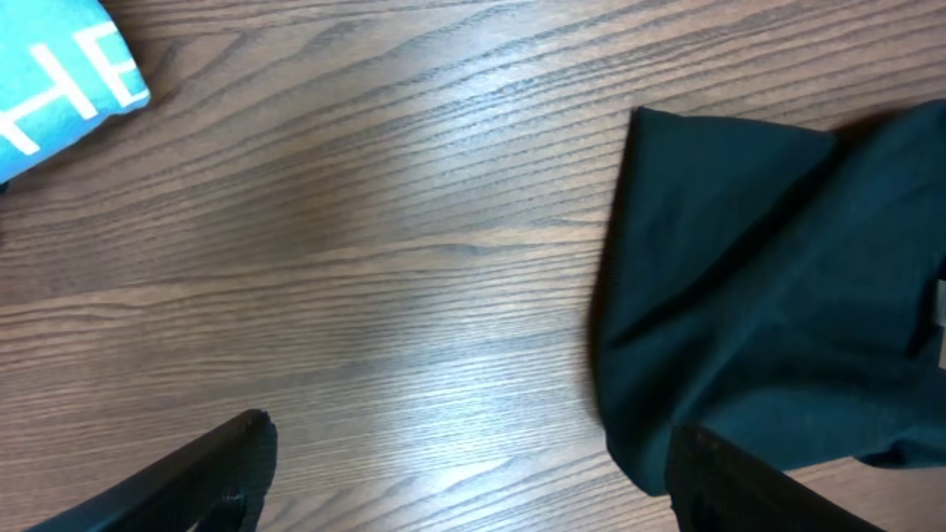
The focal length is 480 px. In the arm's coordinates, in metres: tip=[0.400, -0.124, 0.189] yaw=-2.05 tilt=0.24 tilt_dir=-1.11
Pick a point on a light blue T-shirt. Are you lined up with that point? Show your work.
Light blue T-shirt: pixel (70, 76)
Going straight down, the gripper lands at: (426, 238)
Gap right in the image ≈ -0.138 m
Gap up in the image ≈ 0.079 m
Image right, in the arm's axes = (cos(yaw), sin(yaw)) = (cos(-2.05), sin(-2.05)) = (-0.461, -0.887)
Image up, in the arm's axes = (-sin(yaw), cos(yaw)) = (0.887, -0.461)
Move = gap right * image right + gap up * image up = -0.138 * (-0.461, -0.887) + 0.079 * (0.887, -0.461) = (0.134, 0.086) m
New position = tip + move = (0.400, -0.124) + (0.134, 0.086) = (0.534, -0.038) m
Length of the move = sqrt(0.134^2 + 0.086^2) = 0.159 m
Lined up (within 0.02 m)? 0.159 >= 0.02, so no
